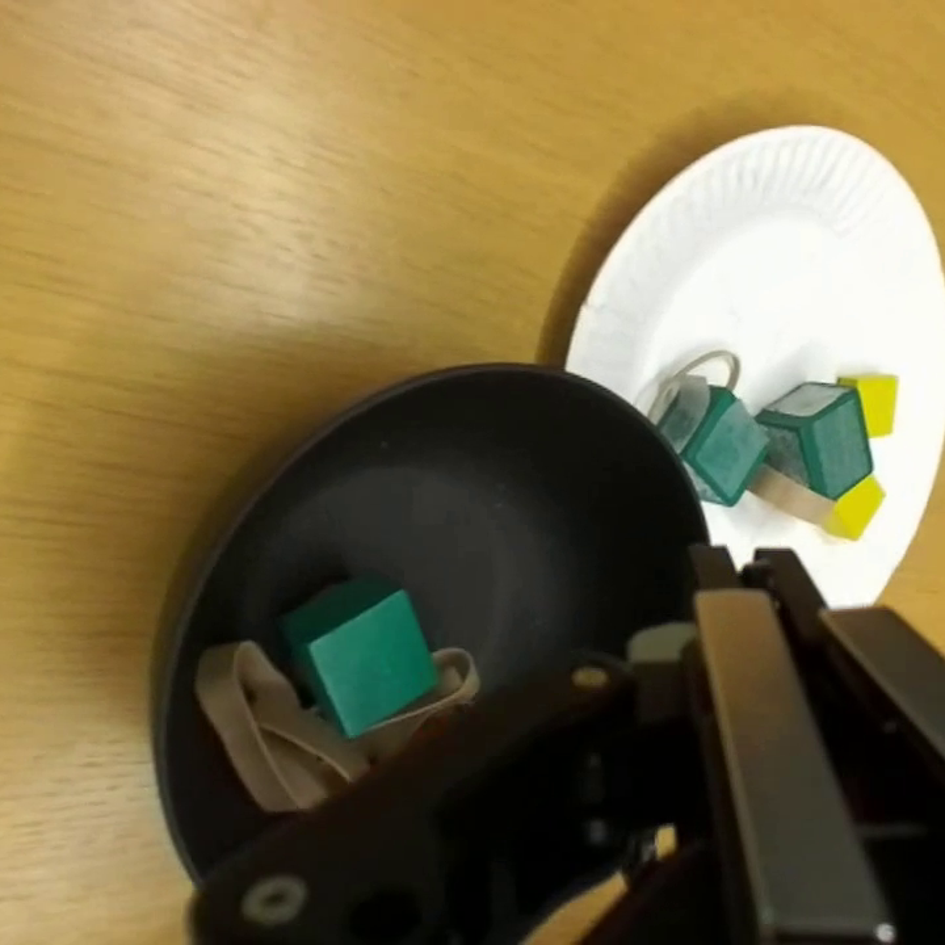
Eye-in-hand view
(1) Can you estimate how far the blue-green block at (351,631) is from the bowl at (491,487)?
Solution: The bowl at (491,487) and the blue-green block at (351,631) are 75 millimeters apart.
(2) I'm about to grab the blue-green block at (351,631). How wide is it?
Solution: The breadth of the blue-green block at (351,631) is about 33 millimeters.
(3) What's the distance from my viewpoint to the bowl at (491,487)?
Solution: From where the picture was taken, the bowl at (491,487) is about 309 millimeters away.
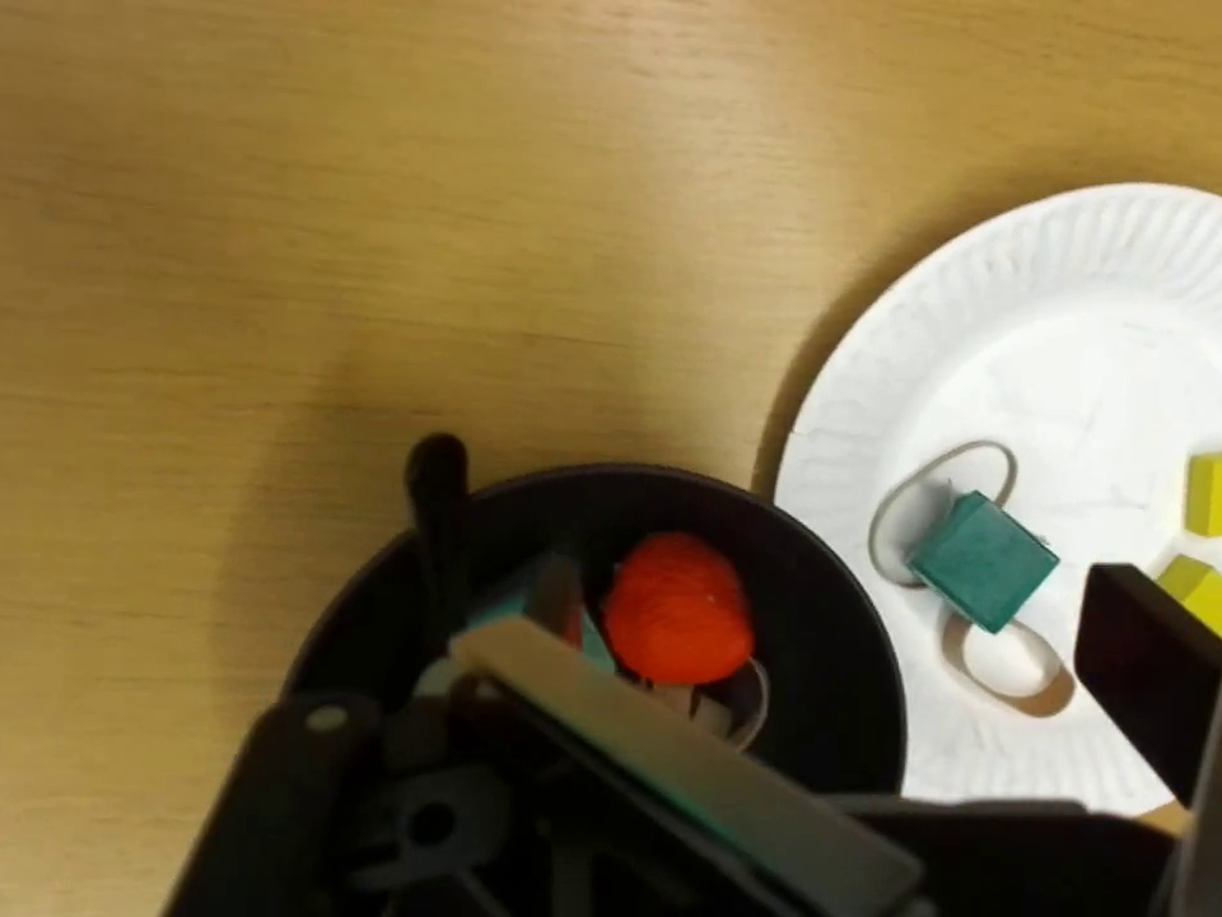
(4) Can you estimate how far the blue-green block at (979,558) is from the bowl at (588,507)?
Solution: The bowl at (588,507) and the blue-green block at (979,558) are 124 millimeters apart.
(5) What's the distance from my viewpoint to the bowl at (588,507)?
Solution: From where the picture was taken, the bowl at (588,507) is about 267 millimeters away.
